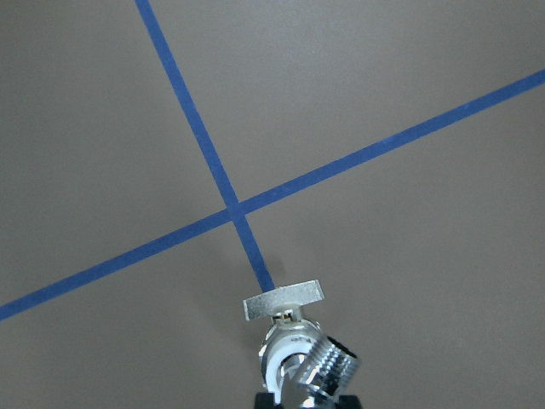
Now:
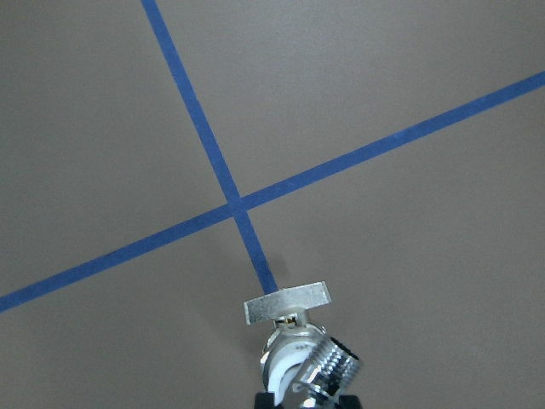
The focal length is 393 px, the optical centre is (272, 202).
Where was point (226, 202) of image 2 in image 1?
[225, 207]
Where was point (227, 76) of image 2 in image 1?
[225, 87]
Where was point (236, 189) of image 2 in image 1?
[234, 195]
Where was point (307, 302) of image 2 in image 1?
[302, 298]
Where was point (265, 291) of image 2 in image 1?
[262, 290]
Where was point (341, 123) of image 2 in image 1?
[333, 131]
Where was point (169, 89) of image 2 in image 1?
[169, 100]
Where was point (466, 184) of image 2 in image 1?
[451, 186]
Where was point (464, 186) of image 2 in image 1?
[450, 188]
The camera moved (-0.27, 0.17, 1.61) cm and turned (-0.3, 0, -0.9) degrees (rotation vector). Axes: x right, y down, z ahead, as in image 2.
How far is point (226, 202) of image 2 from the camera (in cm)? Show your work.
In image 1: (225, 207)
Lens distortion: small
With the camera's turn undone = (225, 207) rotated by (0.3, 0, 0.9) degrees = (225, 204)
Shift in y = 204 - 202 = 2 px, too small to triangulate
Depth ≈ 27.5 cm
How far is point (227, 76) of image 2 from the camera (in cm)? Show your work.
In image 1: (225, 87)
Lens distortion: small
With the camera's turn undone = (225, 87) rotated by (0.3, 0, 0.9) degrees = (227, 84)
Shift in y = 84 - 76 = 8 px, too small to triangulate
Depth ≈ 28.4 cm
